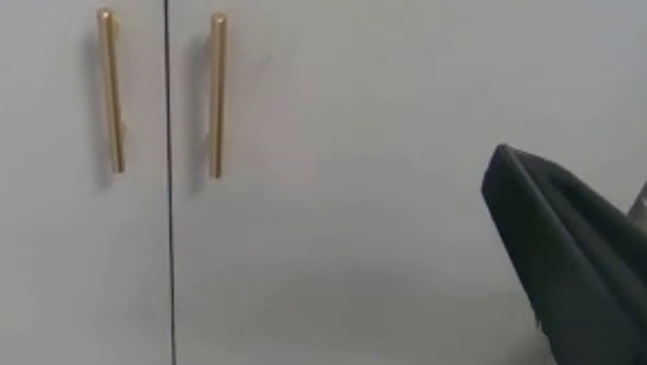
Query: depth check: pixel (x=522, y=25) vs pixel (x=322, y=220), which is farther
Result: Pixel (x=322, y=220)
Query: the depth at pixel (x=183, y=104) (centimeters)?
Result: Approximately 57.2 cm
Query: Tell me the distance between the camera and pixel (x=108, y=177). Report lengths in centimeters.
Result: Approximately 61.5 cm
Query: Under 50 cm from the camera, pixel (x=417, y=137)?
Result: Nope
Query: What's the distance from my viewpoint to pixel (x=351, y=100) (centimeters)?
Result: Approximately 58.7 cm
Query: From where this photo was taken, how far away is pixel (x=322, y=216) (centimeters)?
Result: Approximately 67.3 cm
